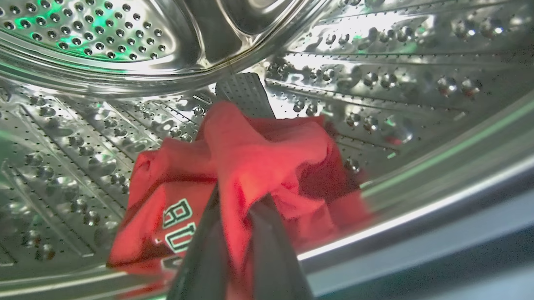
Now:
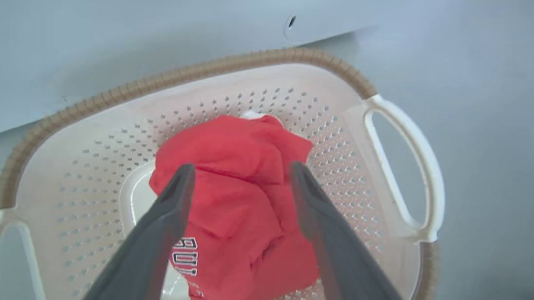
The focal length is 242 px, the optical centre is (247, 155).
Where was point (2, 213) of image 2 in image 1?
out of view
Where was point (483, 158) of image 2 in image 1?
out of view
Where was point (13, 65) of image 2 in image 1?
out of view
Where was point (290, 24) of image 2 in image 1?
out of view
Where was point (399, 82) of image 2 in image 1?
out of view
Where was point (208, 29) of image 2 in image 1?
out of view
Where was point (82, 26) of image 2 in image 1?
out of view
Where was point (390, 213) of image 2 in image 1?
out of view
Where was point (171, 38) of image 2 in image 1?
out of view
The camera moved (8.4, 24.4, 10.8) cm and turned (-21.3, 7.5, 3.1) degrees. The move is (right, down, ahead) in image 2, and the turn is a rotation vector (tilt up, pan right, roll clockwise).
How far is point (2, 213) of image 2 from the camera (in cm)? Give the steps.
In image 1: out of view, so can't triangulate
Estimated depth ≈ 14.9 cm
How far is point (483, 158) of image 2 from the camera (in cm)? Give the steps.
In image 1: out of view, so can't triangulate
Estimated depth ≈ 34.1 cm
